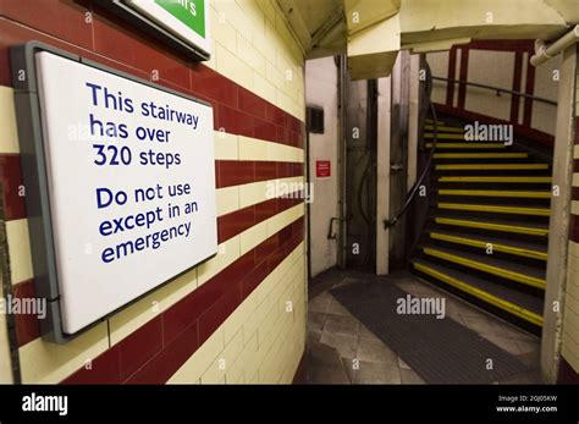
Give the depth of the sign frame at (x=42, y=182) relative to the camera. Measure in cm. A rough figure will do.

73 cm

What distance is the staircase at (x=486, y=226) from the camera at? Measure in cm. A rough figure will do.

329 cm

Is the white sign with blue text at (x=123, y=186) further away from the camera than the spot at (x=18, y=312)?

yes

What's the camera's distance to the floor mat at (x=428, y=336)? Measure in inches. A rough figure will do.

101 in

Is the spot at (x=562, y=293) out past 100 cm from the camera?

yes

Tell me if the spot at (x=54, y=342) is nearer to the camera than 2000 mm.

yes

